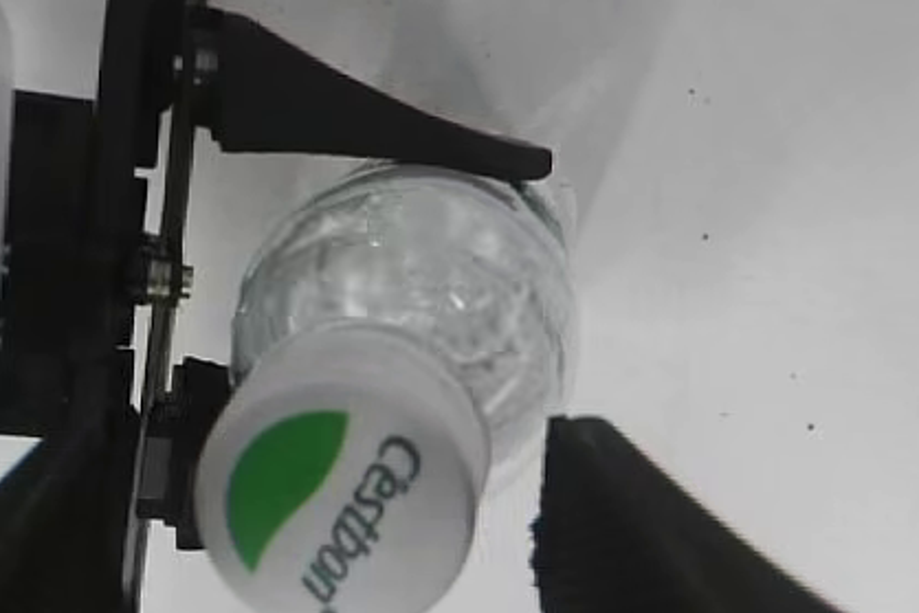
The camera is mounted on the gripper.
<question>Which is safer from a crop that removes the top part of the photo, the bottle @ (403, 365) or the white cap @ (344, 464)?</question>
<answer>the white cap</answer>
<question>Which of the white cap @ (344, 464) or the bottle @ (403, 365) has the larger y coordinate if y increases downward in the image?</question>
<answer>the white cap</answer>
